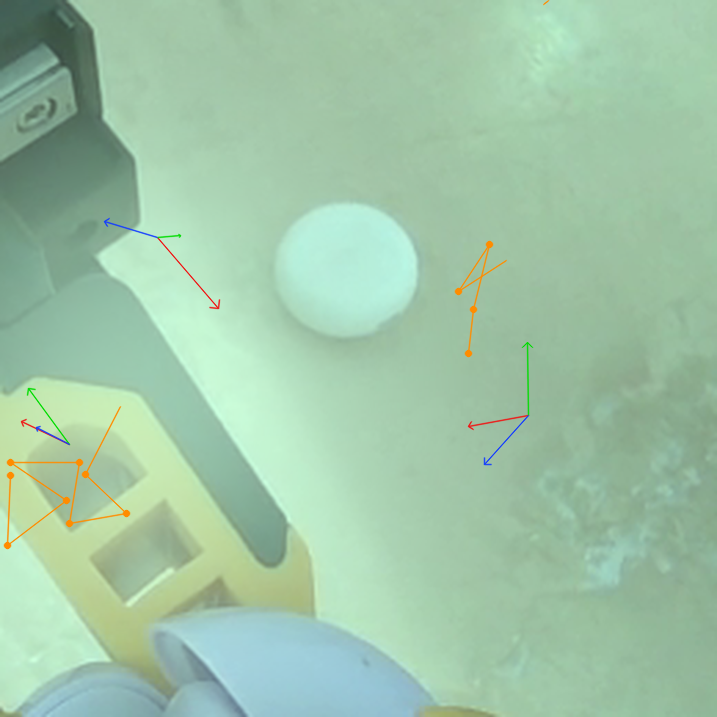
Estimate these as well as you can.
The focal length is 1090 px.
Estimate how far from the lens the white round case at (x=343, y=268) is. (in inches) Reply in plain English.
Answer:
The distance between the lens and the white round case at (x=343, y=268) is 14.8 in.
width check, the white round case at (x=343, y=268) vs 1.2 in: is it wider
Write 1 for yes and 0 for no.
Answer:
1
